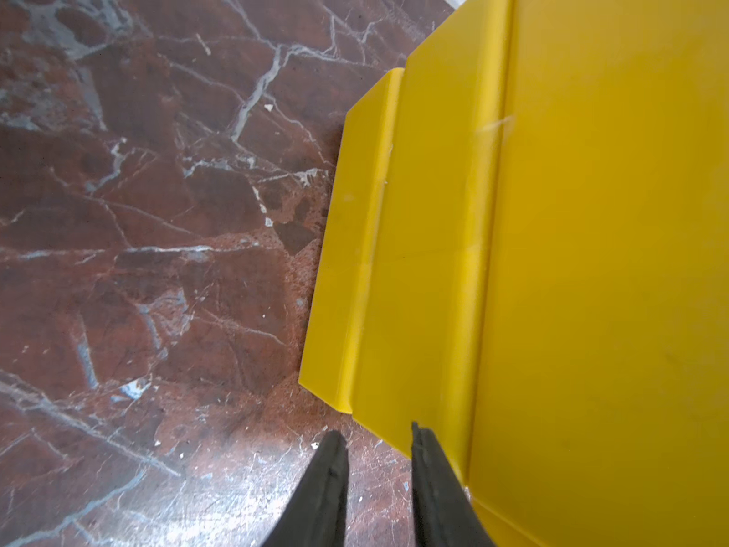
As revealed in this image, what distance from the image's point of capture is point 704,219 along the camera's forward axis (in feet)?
0.210

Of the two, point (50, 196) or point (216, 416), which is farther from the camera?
point (216, 416)

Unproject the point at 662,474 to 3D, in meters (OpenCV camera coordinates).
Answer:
(0.067, 0.042, 0.066)

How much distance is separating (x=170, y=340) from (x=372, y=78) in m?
0.254

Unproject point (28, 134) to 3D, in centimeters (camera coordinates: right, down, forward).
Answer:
(-16.7, -6.5, 16.0)

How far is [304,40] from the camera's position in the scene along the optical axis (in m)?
0.244

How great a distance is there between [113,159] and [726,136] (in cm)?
24.9

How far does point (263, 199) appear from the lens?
221 millimetres

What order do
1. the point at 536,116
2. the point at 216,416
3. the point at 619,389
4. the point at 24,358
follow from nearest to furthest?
the point at 619,389 → the point at 536,116 → the point at 24,358 → the point at 216,416

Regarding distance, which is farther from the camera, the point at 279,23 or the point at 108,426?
the point at 279,23

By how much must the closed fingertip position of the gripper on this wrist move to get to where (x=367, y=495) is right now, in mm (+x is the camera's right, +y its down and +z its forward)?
(-2, 125, 164)

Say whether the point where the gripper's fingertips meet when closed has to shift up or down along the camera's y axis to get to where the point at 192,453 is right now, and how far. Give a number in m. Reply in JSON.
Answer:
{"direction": "down", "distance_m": 0.053}

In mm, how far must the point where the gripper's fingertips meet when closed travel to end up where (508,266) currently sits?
70

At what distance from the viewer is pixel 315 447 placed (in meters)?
0.235

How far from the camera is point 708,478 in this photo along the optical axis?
6.0 cm

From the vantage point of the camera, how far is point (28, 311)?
0.519 feet

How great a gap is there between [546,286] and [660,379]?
3.4 centimetres

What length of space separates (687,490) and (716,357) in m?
0.027

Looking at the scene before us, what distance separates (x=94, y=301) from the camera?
17.2cm

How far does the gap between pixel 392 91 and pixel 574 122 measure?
123mm

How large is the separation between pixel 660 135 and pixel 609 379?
0.192 feet

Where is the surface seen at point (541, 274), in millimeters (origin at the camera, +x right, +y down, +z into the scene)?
(56, 0, 95)

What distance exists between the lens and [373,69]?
11.01 inches

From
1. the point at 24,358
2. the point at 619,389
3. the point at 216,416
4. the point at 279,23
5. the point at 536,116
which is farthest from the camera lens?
the point at 279,23

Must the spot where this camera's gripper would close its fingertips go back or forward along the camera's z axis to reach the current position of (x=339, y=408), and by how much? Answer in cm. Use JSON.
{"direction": "forward", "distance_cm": 7.7}

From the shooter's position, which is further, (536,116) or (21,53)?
(21,53)

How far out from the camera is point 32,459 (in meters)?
0.157
